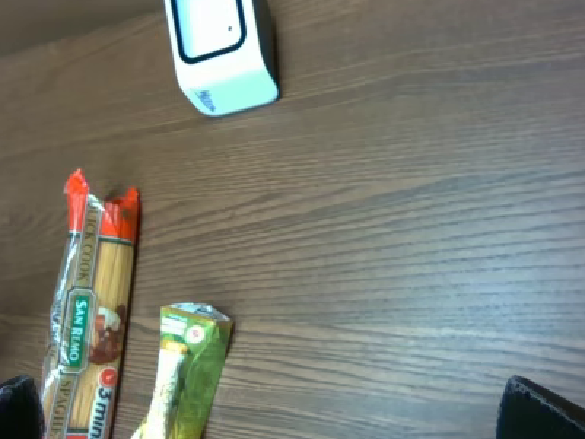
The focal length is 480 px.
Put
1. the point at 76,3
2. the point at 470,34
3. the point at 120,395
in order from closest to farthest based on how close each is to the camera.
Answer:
1. the point at 470,34
2. the point at 120,395
3. the point at 76,3

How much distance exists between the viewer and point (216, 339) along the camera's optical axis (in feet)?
1.277

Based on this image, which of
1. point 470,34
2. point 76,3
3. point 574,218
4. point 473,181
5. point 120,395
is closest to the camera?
point 574,218

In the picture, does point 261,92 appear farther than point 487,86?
Yes

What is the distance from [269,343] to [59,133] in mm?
397

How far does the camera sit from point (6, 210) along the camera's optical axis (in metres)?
0.587

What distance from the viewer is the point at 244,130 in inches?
18.93

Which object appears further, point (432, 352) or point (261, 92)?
point (261, 92)

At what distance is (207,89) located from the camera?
1.484ft

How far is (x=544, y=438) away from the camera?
0.081 metres

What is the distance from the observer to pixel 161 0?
1.888 feet

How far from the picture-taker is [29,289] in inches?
20.96

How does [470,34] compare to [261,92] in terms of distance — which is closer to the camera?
[470,34]

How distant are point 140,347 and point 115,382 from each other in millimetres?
39

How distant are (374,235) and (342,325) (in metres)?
0.080

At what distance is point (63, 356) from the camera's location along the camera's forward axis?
416 millimetres

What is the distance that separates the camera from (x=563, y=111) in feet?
1.226

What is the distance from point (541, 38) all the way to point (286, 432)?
1.252ft

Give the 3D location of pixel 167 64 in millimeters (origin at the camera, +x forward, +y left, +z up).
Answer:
(549, 147, 181)

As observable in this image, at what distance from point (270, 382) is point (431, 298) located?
0.150 m

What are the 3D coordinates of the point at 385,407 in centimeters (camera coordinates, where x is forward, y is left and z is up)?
(35.9, -7.0, -14.3)

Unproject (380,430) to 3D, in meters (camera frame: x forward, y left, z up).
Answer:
(0.356, -0.066, -0.160)

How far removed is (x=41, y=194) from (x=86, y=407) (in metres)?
0.281
